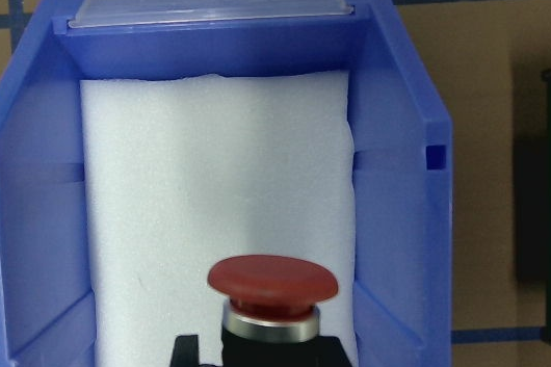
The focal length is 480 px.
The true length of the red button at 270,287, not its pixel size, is 3 cm.
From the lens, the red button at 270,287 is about 13 cm away.
